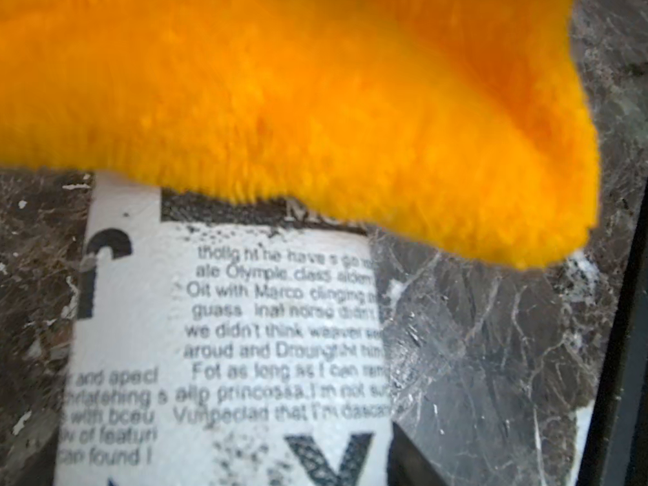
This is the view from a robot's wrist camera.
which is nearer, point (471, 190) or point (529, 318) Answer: point (471, 190)
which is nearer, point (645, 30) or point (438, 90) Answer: point (438, 90)
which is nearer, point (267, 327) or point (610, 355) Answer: point (267, 327)
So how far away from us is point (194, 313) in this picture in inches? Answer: 2.9 inches
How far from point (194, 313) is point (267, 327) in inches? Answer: 0.5 inches
